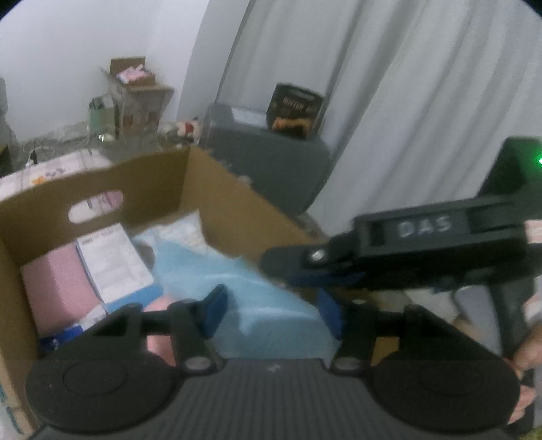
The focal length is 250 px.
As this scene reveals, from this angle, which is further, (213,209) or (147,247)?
(213,209)

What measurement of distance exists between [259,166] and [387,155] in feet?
1.796

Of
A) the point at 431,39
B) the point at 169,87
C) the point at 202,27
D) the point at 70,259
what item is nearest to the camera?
the point at 70,259

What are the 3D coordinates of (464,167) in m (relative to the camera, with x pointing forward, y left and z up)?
(0.796, -0.797, 0.252)

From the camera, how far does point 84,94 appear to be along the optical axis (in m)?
1.159

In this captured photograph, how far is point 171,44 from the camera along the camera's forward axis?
113.1 cm

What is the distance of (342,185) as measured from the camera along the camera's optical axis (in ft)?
3.748

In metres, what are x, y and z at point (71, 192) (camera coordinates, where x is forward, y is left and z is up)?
(0.208, 0.223, 0.039)

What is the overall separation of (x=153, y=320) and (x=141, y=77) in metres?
1.617

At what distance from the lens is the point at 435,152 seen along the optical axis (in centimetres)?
85.2

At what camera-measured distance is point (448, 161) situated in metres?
0.824

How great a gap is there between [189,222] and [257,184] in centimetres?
85.0

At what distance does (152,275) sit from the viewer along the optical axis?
250mm

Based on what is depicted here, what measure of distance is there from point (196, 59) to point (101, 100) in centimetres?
68.9

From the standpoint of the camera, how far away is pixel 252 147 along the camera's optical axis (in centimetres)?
98.1

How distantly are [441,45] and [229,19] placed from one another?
1123 millimetres

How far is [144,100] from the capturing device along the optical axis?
4.049 feet

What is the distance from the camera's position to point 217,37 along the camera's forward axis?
1.104m

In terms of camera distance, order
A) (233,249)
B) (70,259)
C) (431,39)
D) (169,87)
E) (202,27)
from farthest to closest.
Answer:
(169,87) → (202,27) → (431,39) → (233,249) → (70,259)

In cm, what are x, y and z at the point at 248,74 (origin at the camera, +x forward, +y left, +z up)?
(125.8, 14.3, 88.8)

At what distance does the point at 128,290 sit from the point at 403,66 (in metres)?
1.124

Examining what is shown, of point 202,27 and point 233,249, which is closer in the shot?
point 233,249

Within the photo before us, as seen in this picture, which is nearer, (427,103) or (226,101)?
(427,103)
